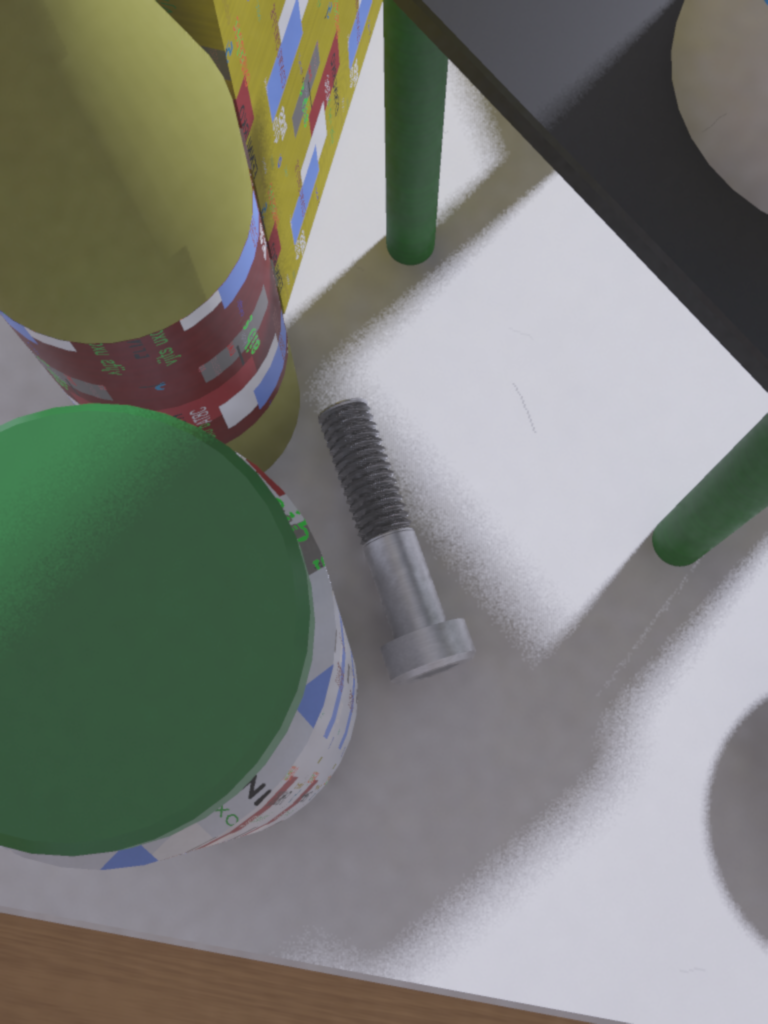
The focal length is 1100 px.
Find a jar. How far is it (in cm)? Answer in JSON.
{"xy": [157, 642], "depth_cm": 17.0}
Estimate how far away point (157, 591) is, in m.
0.172
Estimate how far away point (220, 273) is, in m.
0.214
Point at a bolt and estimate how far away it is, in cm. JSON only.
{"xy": [392, 550], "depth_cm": 30.1}
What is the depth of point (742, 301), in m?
0.203
